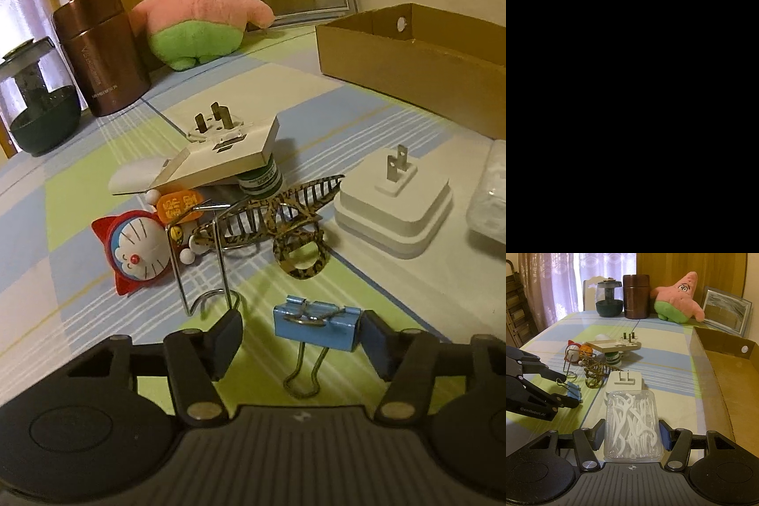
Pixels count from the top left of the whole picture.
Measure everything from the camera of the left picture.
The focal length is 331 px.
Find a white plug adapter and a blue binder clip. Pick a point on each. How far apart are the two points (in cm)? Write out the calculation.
White plug adapter: at (394, 211), depth ≈ 17.9 cm
Blue binder clip: at (314, 325), depth ≈ 15.4 cm
Gap across the image ≈ 7.3 cm
Depth gap = 17.9 − 15.4 = 2.5 cm
Total distance = √(gap across the image² + depth gap²) = √(7.3² + 2.5²) = 7.7 cm
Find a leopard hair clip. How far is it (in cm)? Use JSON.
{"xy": [275, 215], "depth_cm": 20.2}
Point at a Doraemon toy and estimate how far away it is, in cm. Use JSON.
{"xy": [138, 252], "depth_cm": 17.5}
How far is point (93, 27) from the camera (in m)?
0.32
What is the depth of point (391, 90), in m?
0.31
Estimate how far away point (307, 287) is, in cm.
18.9
